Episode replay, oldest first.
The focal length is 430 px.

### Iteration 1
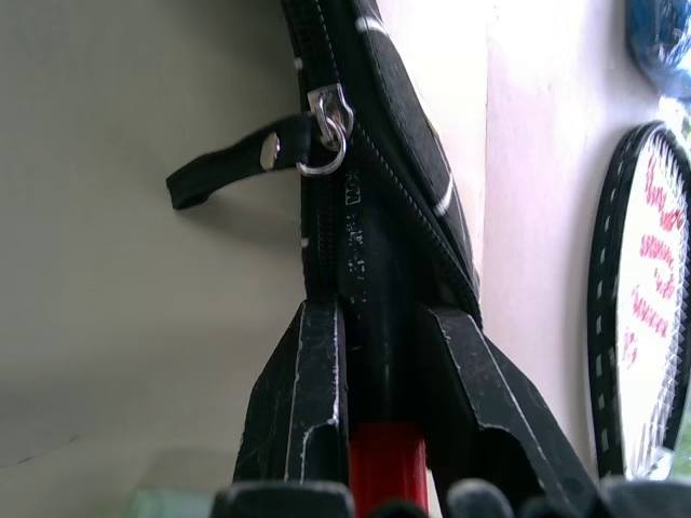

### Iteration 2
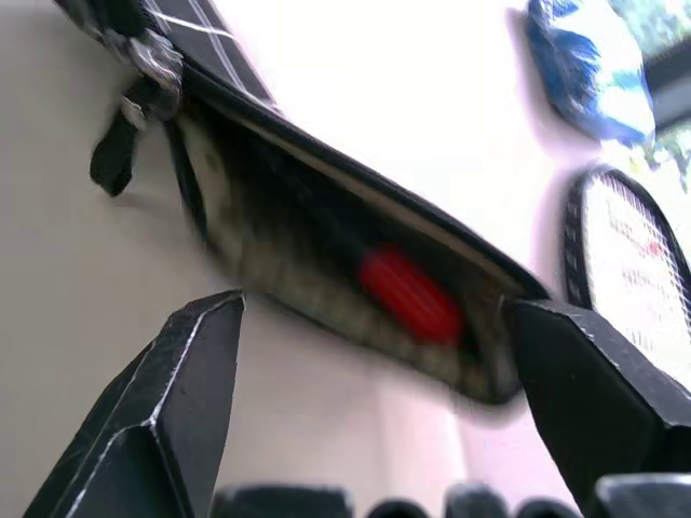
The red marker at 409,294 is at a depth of 12 cm.
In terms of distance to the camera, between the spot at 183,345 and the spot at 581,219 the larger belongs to the spot at 581,219.
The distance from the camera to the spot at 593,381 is 7 cm.
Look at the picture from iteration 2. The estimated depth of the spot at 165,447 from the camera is 6 cm.
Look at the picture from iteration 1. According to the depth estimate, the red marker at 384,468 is 8 cm from the camera.
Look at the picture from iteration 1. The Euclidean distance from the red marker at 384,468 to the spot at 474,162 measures 18 cm.
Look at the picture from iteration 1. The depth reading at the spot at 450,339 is 7 cm.
